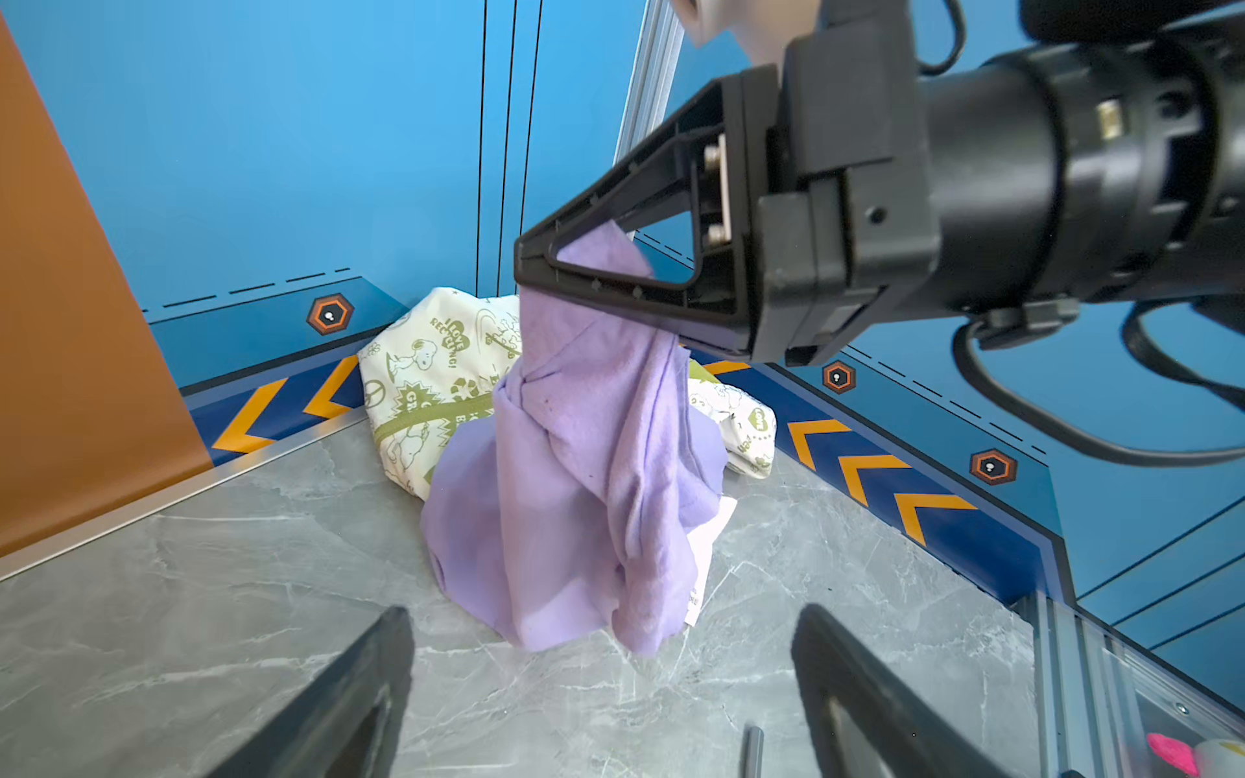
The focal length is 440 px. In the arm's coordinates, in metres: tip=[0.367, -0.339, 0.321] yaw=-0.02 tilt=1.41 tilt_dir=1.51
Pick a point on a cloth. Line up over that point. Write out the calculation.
Cloth: pixel (434, 365)
Where the gripper would land: below the image
Gap right in the image ≈ -0.141 m
Gap up in the image ≈ 0.351 m
Image right, in the arm's axes = (cos(yaw), sin(yaw)) = (cos(-0.02), sin(-0.02)) = (1.000, -0.020)
Image up, in the arm's axes = (-sin(yaw), cos(yaw)) = (0.020, 1.000)
Move = gap right × image right + gap up × image up = -0.141 × (1.000, -0.020) + 0.351 × (0.020, 1.000) = (-0.134, 0.354) m
New position = tip + move = (0.367, -0.339) + (-0.134, 0.354) = (0.233, 0.015) m
Distance to move = √((-0.134)² + 0.354²) = 0.379 m
Lined up before the move (within 0.02 m)? 0.379 ≥ 0.02, so no
